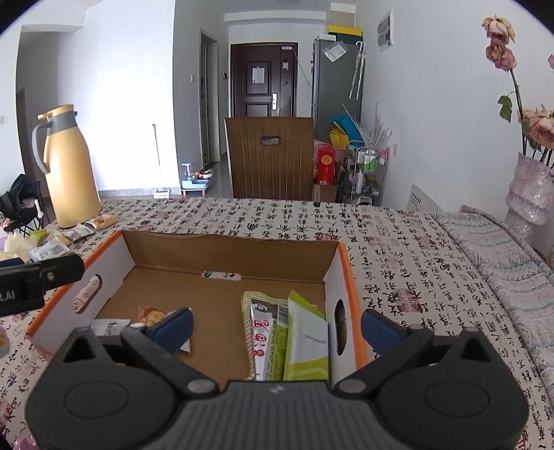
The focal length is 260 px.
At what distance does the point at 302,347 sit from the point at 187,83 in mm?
3182

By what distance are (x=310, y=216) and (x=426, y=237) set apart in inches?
10.37

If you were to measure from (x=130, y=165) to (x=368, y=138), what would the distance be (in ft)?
8.570

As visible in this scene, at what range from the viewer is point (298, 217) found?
548 millimetres

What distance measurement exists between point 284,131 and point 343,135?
1.554 metres

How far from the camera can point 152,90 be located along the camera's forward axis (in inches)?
82.38

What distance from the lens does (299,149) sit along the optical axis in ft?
3.594

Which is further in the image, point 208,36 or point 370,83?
point 208,36

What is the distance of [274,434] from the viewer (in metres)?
0.041

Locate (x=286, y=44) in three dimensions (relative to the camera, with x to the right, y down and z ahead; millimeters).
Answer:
(146, -3601, 3437)

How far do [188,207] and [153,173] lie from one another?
2.473m

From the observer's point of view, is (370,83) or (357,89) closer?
(370,83)

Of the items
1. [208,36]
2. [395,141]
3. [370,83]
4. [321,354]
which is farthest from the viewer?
[208,36]

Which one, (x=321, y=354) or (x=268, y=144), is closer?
(x=321, y=354)

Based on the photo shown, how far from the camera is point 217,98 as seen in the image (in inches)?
136.23

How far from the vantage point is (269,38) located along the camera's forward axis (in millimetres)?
3361

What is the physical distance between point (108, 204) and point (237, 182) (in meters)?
0.592

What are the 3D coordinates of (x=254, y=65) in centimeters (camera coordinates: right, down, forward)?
(-41.7, -327.4, 370.3)

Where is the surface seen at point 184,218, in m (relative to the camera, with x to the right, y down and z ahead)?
(-0.201, -0.067, 0.527)

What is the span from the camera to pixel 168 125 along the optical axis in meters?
2.319

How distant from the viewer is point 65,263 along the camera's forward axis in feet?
0.412

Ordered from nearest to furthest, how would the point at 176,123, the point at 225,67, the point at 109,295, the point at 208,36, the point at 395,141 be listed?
the point at 109,295 → the point at 395,141 → the point at 176,123 → the point at 208,36 → the point at 225,67

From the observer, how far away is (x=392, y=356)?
0.067 m
